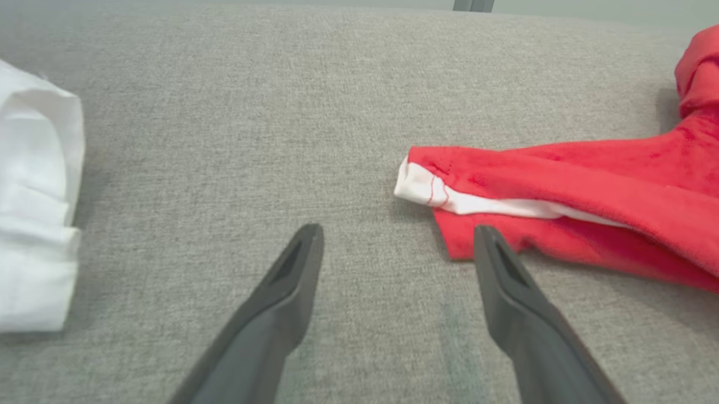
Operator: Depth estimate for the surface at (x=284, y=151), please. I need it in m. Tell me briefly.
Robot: From the viewpoint of this photo, the surface at (x=284, y=151) is 0.17 metres away.
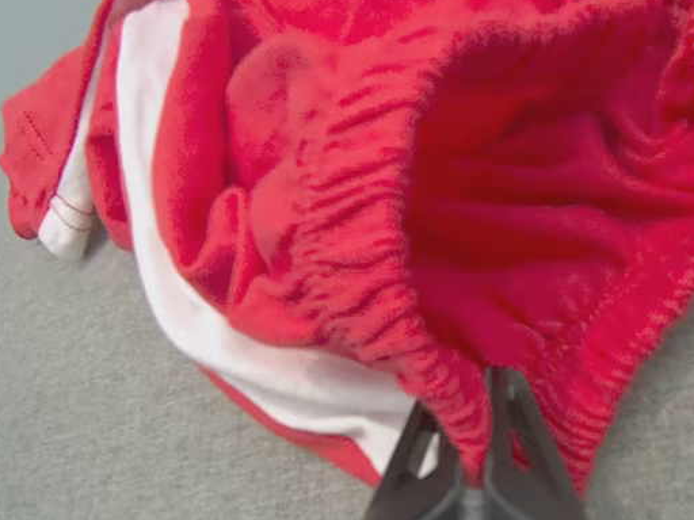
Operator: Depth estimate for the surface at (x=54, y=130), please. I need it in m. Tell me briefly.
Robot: From the viewpoint of this photo, the surface at (x=54, y=130) is 0.25 metres away.
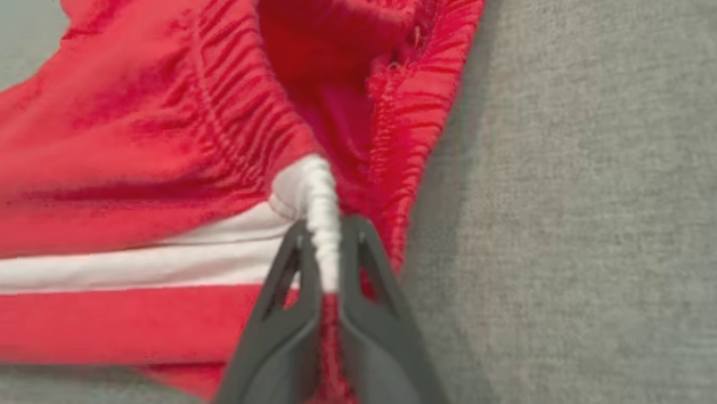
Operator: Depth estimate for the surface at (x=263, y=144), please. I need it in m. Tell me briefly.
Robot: From the viewpoint of this photo, the surface at (x=263, y=144) is 0.12 metres away.
